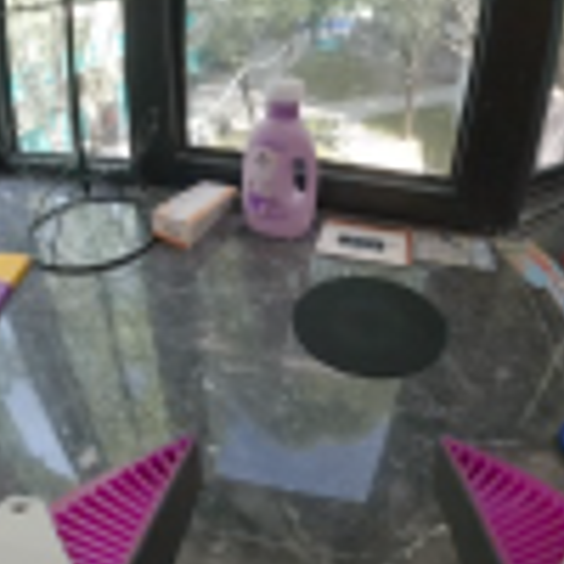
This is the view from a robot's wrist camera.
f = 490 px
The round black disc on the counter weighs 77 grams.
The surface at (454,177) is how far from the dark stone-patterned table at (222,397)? 583mm
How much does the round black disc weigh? The round black disc weighs 77 grams.
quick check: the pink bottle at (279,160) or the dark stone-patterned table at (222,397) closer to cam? the dark stone-patterned table
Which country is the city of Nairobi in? Nairobi is in Kenya.
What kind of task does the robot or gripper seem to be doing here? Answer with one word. Manipulation
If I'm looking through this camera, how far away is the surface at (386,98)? 835mm
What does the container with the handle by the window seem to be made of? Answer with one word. Plastic
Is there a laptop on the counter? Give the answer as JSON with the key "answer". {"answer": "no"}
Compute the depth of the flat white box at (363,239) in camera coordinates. 871mm
